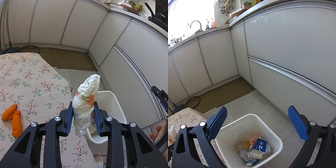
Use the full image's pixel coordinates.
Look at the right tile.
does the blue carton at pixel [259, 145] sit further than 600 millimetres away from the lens No.
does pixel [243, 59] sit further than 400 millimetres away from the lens Yes.
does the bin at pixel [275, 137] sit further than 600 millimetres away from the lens No.
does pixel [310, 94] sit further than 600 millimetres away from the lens No.
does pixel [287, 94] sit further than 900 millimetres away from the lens No.
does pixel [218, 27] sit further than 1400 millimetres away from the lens No.
